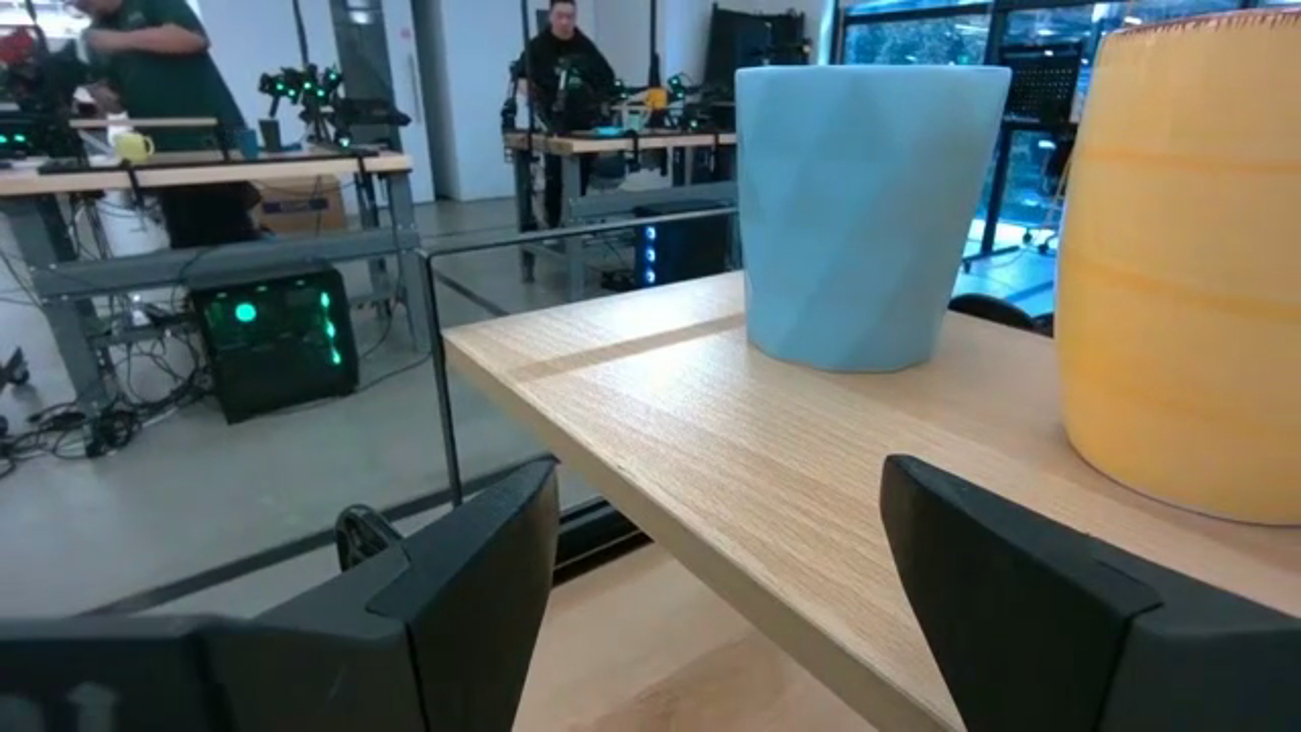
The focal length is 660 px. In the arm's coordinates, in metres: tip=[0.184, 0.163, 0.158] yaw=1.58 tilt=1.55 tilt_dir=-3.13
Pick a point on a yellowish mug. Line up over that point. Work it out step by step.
Yellowish mug: pixel (1190, 265)
Where the gripper would land: (707, 639)
Error right in the picture ≈ 0.099 m
Error up in the picture ≈ 0.040 m
Picture right, in the arm's axes = (cos(yaw), sin(yaw)) = (cos(1.58), sin(1.58)) = (-0.009, 1.000)
Picture up, in the arm's axes = (-sin(yaw), cos(yaw)) = (-1.000, -0.009)
Move = error right · picture right + error up · picture up = 0.099 · (-0.009, 1.000) + 0.040 · (-1.000, -0.009) = (-0.041, 0.099) m
New position = tip + move = (0.184, 0.163) + (-0.041, 0.099) = (0.143, 0.262) m
Distance to move = √((-0.041)² + 0.099²) = 0.107 m
Lined up before moving (within 0.02 m)? 0.107 ≥ 0.02, so no
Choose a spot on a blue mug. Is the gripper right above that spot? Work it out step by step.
Blue mug: pixel (864, 204)
Where the gripper would land: (707, 639)
Error right in the picture ≈ 0.052 m
Error up in the picture ≈ 0.115 m
Picture right, in the arm's axes = (cos(yaw), sin(yaw)) = (cos(1.58), sin(1.58)) = (-0.009, 1.000)
Picture up, in the arm's axes = (-sin(yaw), cos(yaw)) = (-1.000, -0.009)
Move = error right · picture right + error up · picture up = 0.052 · (-0.009, 1.000) + 0.115 · (-1.000, -0.009) = (-0.115, 0.051) m
New position = tip + move = (0.184, 0.163) + (-0.115, 0.051) = (0.069, 0.214) m
Distance to move = √((-0.115)² + 0.051²) = 0.126 m
Lined up (within 0.02 m)? 0.126 ≥ 0.02, so no
